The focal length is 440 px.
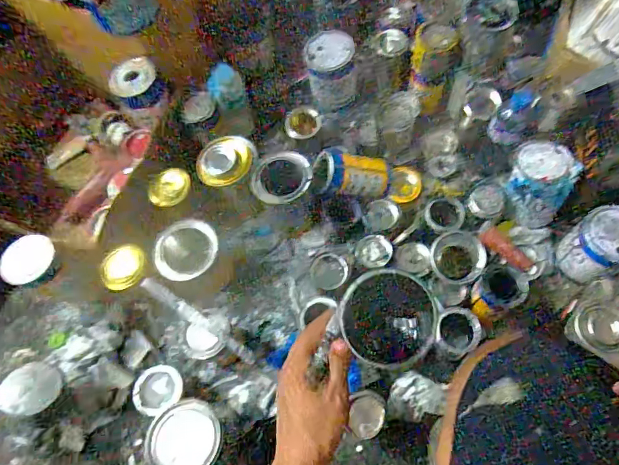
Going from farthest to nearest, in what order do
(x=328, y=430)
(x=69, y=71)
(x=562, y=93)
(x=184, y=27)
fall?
(x=69, y=71), (x=184, y=27), (x=562, y=93), (x=328, y=430)

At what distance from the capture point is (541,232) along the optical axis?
0.801m

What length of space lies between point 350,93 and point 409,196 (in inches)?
10.45

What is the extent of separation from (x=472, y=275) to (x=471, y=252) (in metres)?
0.040

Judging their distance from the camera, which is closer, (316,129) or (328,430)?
(328,430)

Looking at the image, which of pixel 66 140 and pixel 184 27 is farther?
pixel 66 140

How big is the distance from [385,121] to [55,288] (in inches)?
27.65

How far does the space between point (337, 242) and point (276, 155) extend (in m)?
0.199

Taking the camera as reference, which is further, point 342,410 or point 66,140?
point 66,140

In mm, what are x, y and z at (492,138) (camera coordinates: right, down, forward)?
(339, -173, 779)

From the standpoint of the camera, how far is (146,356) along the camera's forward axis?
0.806m

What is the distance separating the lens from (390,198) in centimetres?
81.6

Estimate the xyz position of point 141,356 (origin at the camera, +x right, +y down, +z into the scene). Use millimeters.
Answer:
(-294, 218, 803)

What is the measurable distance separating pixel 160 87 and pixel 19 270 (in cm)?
38.5

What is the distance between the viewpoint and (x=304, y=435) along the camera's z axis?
40.3cm

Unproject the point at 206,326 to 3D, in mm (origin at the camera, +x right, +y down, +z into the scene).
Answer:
(-160, 149, 708)

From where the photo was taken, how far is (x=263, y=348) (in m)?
0.813

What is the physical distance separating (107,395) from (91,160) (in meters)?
0.486

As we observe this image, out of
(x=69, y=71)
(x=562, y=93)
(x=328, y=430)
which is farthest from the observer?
(x=69, y=71)

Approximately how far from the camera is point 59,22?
0.902 meters

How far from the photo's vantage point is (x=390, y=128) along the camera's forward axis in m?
0.851

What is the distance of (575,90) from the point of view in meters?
0.711

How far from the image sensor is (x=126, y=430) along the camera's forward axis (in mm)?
764
